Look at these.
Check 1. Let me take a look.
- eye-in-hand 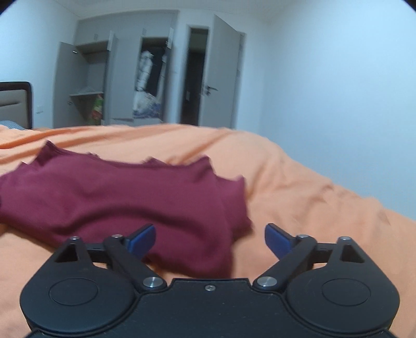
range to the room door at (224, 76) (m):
2.33
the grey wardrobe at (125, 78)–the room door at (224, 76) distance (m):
1.43
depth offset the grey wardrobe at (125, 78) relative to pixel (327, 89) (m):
1.07
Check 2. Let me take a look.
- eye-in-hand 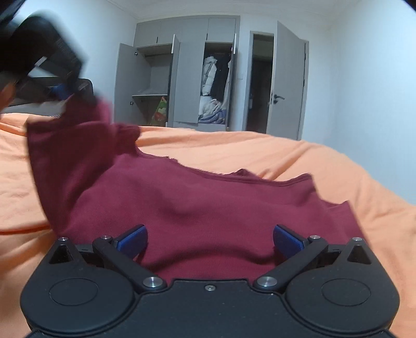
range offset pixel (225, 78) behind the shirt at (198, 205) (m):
2.44
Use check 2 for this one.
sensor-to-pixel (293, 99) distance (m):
2.29
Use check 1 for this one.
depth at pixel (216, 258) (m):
0.15
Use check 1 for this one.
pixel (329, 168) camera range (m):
1.38
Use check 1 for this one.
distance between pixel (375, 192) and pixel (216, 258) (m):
1.29
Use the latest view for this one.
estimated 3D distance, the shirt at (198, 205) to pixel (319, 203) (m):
0.17
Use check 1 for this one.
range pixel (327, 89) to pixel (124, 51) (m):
2.68
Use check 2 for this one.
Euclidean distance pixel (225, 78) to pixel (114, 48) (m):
1.78
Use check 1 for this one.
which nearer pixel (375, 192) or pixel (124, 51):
pixel (375, 192)
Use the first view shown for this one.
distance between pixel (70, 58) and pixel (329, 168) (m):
3.74
